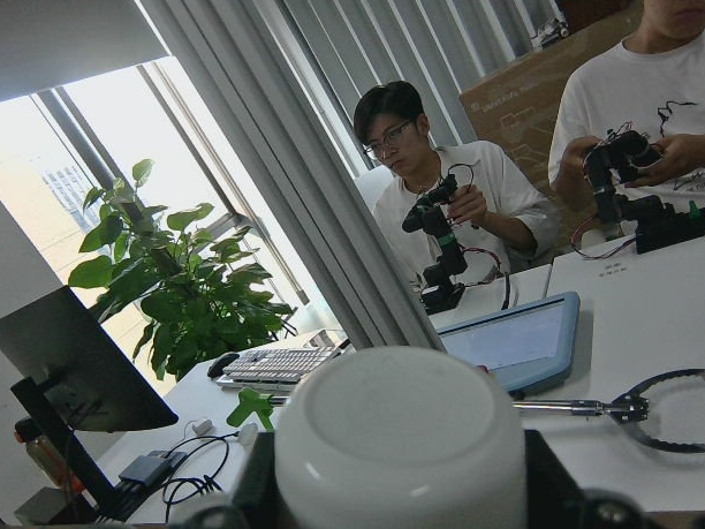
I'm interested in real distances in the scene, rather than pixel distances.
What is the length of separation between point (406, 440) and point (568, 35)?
2812mm

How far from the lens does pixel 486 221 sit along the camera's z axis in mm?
1337

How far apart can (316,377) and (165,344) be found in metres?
3.032

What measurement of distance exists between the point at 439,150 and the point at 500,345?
82.7cm

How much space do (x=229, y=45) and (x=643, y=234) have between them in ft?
2.780

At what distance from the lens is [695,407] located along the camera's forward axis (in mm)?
594

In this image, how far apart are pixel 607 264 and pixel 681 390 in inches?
14.92

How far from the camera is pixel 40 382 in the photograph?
3.722 ft

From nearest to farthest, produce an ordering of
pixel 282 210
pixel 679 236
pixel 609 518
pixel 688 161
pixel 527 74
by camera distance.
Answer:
pixel 609 518
pixel 282 210
pixel 679 236
pixel 688 161
pixel 527 74

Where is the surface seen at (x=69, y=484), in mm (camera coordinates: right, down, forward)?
(-616, 480, 1168)

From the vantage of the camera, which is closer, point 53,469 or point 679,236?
point 679,236

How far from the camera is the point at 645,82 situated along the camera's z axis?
123.8 cm

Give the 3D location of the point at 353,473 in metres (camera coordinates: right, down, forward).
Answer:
(0.000, 0.042, 0.107)

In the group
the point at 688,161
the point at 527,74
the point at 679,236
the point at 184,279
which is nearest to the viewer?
the point at 679,236

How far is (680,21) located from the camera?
3.700ft

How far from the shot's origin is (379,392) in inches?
5.10

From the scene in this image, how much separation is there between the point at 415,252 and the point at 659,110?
0.679 meters

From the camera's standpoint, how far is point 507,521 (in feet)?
0.374

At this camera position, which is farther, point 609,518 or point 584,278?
point 584,278

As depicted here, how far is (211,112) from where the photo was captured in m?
0.385

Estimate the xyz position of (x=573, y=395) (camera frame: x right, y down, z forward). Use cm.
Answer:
(29.4, 17.5, 71.2)

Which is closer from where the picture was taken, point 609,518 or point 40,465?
point 609,518

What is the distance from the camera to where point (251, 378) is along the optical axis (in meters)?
1.307
